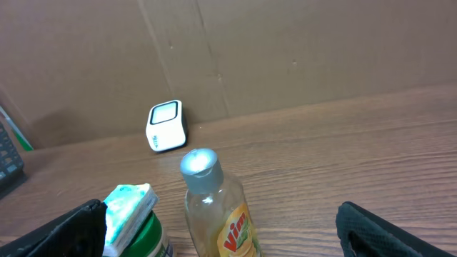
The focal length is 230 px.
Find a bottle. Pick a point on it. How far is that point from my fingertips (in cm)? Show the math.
Where the fingertips would meet: at (226, 212), depth ≈ 9.5 cm
Bottle: at (218, 216), depth ≈ 18.6 cm
Forward = object depth − fingertip depth = 18.6 − 9.5 = 9.1 cm
Right of the fingertips ≈ -0.6 cm
Down from the fingertips ≈ 3.7 cm
Distance = √(forward² + right² + down²) = √(9.1² + (-0.6)² + 3.7²) = 9.8 cm
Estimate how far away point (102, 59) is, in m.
0.652
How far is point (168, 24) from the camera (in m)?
0.569
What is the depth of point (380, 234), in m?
0.069
